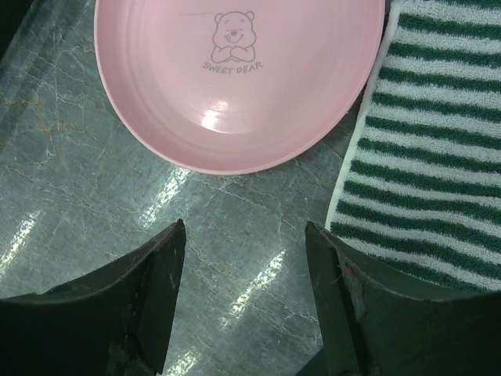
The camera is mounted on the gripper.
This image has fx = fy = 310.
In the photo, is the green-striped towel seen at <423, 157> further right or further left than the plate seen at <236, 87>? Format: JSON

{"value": "right"}

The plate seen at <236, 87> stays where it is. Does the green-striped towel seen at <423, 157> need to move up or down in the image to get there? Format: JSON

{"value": "up"}

